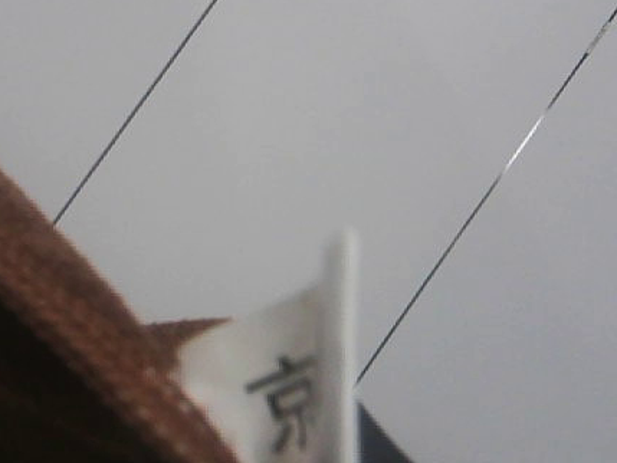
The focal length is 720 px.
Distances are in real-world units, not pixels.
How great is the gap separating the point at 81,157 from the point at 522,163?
17.57 inches

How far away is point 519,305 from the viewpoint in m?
0.726

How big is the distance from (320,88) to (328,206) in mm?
120

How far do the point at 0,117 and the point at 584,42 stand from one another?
0.596 meters

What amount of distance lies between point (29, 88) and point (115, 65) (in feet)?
0.305

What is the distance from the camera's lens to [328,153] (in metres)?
0.726

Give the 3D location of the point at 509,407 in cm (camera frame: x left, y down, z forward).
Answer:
(-19.5, 17.1, 72.7)

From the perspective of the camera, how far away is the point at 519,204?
0.725 meters

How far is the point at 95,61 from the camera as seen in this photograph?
2.396 ft

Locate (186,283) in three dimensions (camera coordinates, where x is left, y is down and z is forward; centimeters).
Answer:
(12.4, 5.3, 72.8)

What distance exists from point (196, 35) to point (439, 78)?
251 mm

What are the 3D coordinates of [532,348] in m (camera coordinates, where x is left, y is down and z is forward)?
(-0.219, 0.114, 0.726)

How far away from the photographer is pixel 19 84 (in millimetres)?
730

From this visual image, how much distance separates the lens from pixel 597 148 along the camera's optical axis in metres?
0.724

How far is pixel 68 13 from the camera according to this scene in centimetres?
73.0

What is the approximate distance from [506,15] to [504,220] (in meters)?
0.206

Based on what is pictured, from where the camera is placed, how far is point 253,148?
72.7 cm

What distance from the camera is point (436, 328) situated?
726mm
